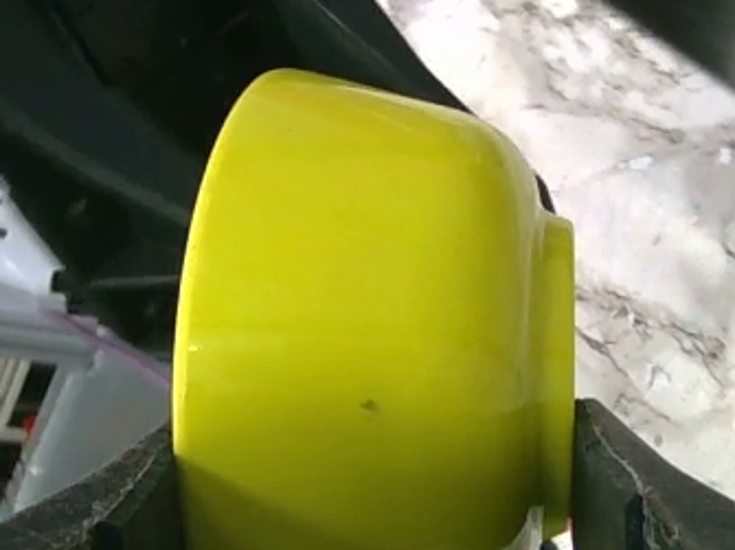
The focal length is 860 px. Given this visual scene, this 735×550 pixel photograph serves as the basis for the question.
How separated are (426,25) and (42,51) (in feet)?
1.280

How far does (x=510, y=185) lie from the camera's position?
133 mm

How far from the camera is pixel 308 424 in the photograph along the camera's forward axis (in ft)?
0.371

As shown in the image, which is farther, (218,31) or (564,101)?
(564,101)

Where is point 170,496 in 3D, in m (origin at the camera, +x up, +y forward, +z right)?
(-0.028, 0.108, -0.024)

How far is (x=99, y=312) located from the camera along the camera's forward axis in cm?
20.5

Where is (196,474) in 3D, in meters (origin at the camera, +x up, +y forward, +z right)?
(-0.026, 0.113, -0.022)

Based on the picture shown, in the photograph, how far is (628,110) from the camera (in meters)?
0.387

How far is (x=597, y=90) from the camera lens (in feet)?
1.328

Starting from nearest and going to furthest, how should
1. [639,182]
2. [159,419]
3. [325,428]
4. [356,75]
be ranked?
[325,428] → [356,75] → [639,182] → [159,419]

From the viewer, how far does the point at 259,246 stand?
11.9 cm

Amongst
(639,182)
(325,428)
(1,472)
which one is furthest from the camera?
(1,472)

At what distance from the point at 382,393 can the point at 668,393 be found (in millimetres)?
259

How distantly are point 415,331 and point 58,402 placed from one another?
0.930m

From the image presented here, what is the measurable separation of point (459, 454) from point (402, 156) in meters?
0.045

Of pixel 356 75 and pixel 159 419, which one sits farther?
pixel 159 419

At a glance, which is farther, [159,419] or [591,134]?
[159,419]

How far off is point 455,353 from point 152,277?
0.318 feet

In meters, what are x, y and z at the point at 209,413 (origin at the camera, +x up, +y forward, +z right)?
(-0.018, 0.113, -0.020)

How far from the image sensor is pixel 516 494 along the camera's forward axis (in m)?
0.122

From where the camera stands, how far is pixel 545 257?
136 mm

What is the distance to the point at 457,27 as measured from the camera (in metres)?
0.505

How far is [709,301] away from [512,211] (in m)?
0.235
